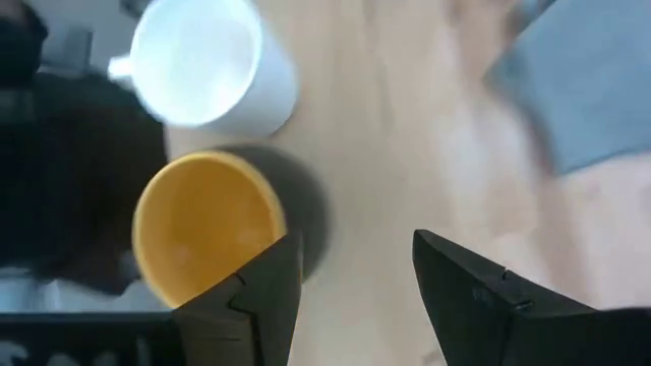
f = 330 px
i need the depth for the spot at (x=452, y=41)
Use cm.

38.2 centimetres

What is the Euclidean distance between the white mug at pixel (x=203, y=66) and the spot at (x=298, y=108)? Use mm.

88 millimetres

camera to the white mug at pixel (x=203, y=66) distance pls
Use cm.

19.9 centimetres

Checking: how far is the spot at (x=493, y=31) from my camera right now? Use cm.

37.2 centimetres

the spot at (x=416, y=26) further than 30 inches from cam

no

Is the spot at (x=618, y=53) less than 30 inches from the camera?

yes

